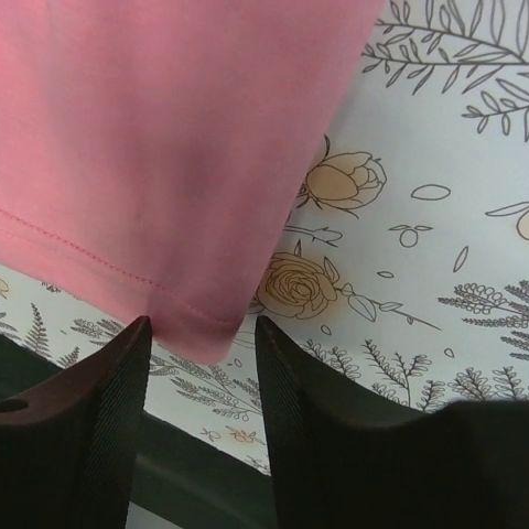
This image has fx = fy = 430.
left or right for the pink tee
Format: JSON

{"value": "left"}

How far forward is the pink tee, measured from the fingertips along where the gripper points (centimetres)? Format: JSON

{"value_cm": 2.2}

